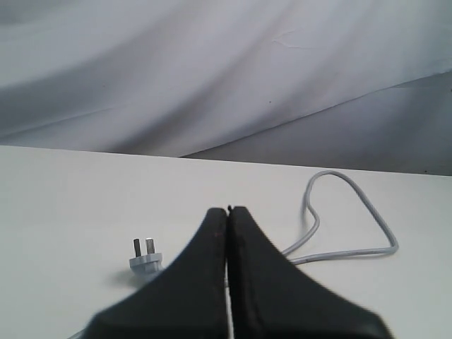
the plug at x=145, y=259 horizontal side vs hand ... left
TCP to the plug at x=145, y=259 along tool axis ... 21.7cm
